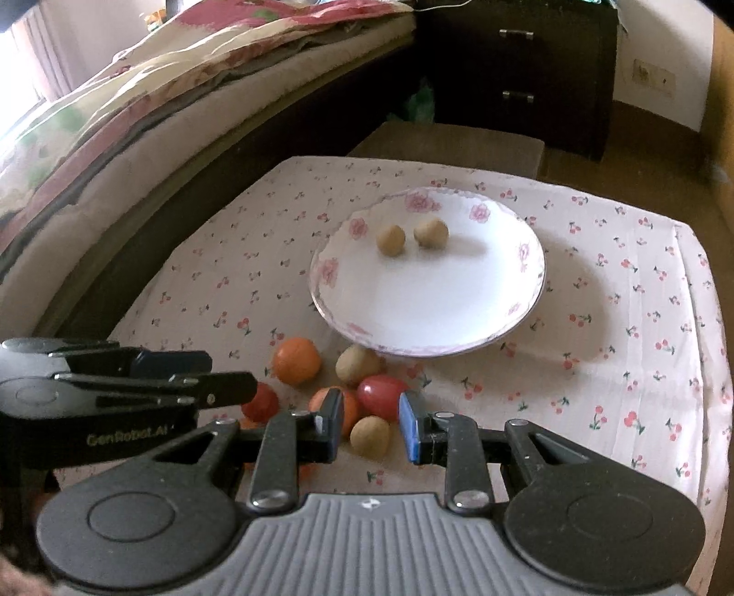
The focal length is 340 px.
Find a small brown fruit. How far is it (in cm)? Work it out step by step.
Location: (371, 435)
Opposite edges: (352, 428), (390, 446)
Size in pixels = sqrt((390 - 352)**2 + (446 - 428)**2) = 42 px
Physical size ~ 2.6 cm
Depth = focal length * physical size / size in pixels = 340 * 2.6 / 42 = 21.0 cm
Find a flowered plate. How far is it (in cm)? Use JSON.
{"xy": [505, 316], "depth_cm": 22.6}
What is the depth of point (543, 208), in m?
0.31
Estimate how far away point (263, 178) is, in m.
0.46
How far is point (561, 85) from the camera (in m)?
0.67
